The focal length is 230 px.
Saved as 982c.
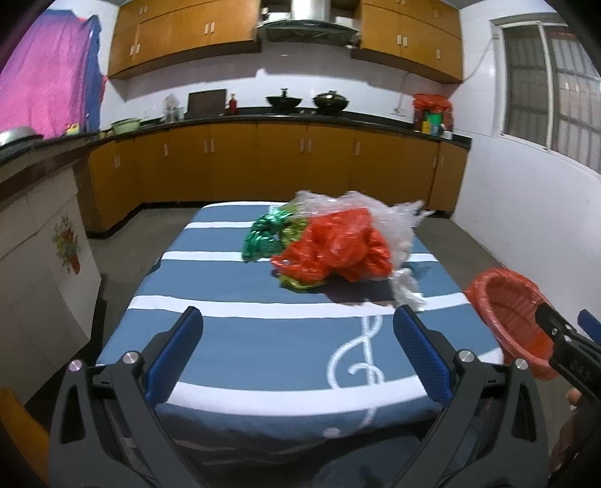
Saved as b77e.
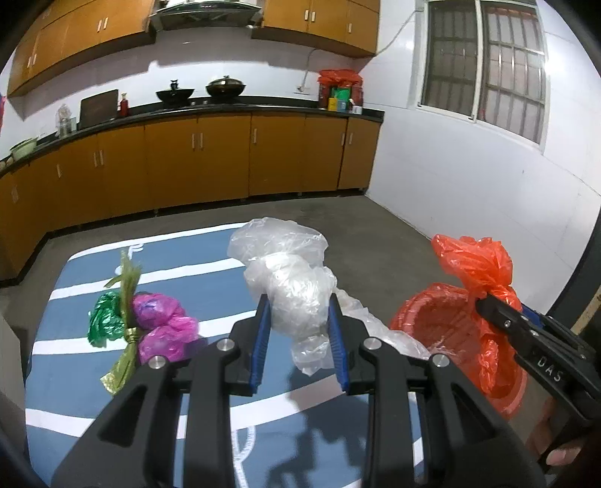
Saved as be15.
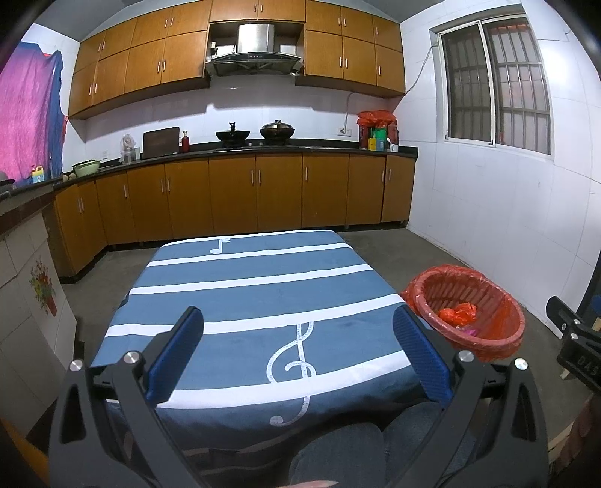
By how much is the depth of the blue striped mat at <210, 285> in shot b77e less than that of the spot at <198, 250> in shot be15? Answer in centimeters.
25 centimetres.

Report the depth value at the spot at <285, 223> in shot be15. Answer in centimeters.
Around 200 centimetres.

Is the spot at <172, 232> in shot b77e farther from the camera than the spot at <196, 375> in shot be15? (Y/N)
Y.

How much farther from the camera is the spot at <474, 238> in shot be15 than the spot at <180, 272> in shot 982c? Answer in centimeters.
109 centimetres.

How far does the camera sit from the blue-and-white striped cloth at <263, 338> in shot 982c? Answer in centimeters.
Around 26 centimetres.

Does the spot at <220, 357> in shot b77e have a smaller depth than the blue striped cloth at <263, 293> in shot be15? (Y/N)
Y.

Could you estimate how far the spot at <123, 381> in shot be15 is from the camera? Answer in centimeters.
Around 5 centimetres.

